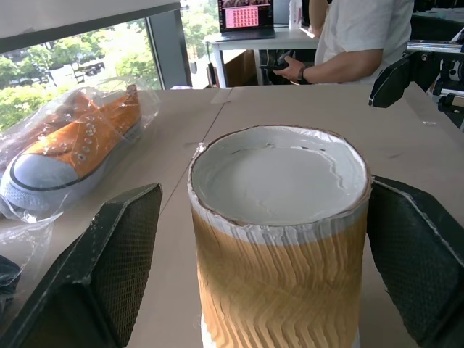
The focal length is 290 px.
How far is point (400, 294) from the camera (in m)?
0.07
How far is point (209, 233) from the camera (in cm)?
7.7
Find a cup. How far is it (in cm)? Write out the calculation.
Location: (279, 193)
Opposite edges: (196, 236), (364, 236)
Apparent span = 364 − 196 = 168 px
Physical span ≈ 4.7 cm
Depth = focal length × physical span ÷ apparent span = 290 × 4.7 ÷ 168 = 8.1 cm
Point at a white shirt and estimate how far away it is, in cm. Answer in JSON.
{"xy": [358, 25], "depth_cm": 81.9}
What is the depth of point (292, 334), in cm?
8.1
